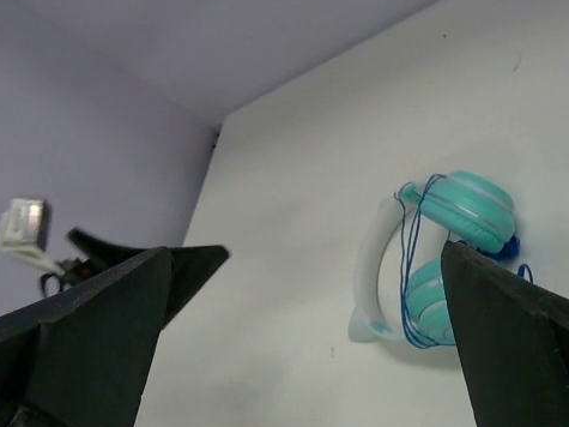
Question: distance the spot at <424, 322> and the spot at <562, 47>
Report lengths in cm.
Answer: It comes to 33.5 cm.

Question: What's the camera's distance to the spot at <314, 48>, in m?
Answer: Around 0.818 m.

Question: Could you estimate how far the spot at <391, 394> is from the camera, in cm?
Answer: Depth: 45.0 cm.

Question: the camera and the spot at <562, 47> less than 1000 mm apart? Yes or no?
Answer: Yes

